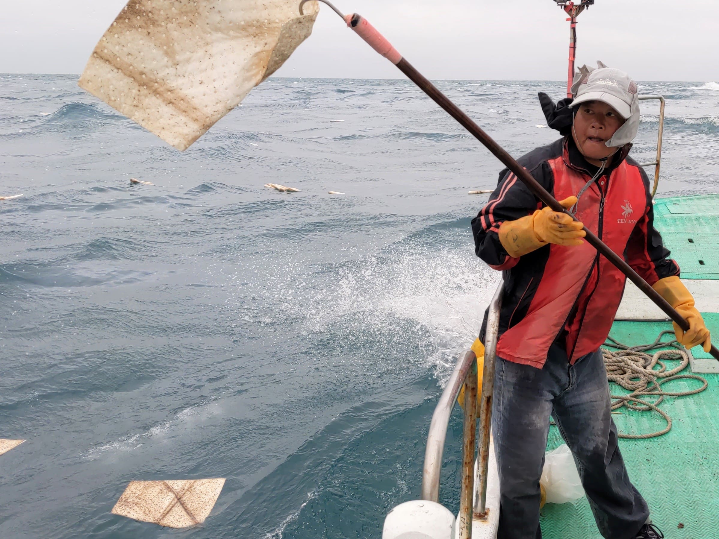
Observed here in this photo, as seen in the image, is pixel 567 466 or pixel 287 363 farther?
pixel 287 363

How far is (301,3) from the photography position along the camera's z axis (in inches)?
70.9

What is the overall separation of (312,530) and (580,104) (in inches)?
161

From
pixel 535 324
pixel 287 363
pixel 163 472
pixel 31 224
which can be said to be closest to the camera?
pixel 535 324

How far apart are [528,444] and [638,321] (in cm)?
353

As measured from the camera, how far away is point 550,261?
2.48 meters

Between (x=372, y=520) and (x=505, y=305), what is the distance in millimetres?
3378

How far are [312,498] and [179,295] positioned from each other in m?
5.55

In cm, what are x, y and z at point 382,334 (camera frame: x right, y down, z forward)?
(30, 81, 890)

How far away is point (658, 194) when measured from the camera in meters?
15.3

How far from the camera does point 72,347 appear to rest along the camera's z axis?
8.75 meters

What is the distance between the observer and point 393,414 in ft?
23.0

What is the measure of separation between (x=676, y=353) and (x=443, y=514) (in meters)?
3.70

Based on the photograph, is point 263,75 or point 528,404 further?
point 528,404

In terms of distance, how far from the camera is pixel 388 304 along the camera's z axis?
9.92 meters

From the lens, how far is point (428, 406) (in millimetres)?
7168

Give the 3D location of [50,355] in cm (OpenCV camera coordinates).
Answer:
(-357, 100, 864)

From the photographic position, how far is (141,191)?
19.0 metres

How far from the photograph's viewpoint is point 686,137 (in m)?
29.6

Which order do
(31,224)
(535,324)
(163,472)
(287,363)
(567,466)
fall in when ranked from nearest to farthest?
1. (535,324)
2. (567,466)
3. (163,472)
4. (287,363)
5. (31,224)

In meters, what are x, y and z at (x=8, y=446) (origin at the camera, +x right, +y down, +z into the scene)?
(-3.10, 1.58, 6.64)

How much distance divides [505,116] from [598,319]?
38718 mm

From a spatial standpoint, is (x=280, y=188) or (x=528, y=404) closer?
(x=528, y=404)
